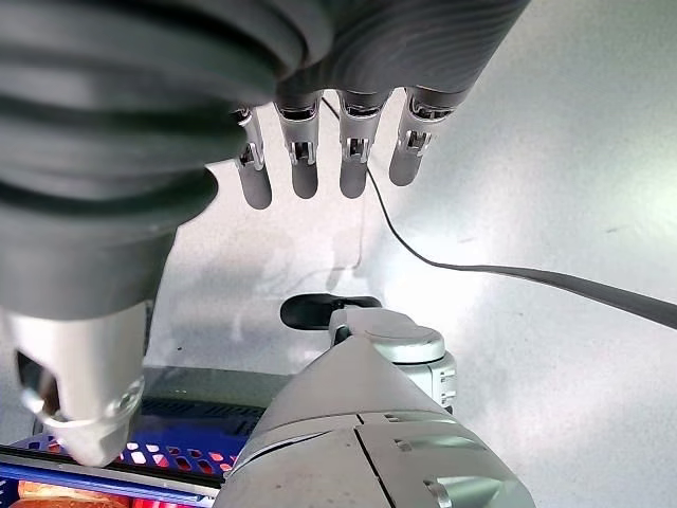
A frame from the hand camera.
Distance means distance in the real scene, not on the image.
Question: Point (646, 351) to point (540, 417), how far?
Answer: 8.7 in

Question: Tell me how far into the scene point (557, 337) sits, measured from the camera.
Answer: 23.9 in

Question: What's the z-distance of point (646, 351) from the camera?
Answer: 23.4 in

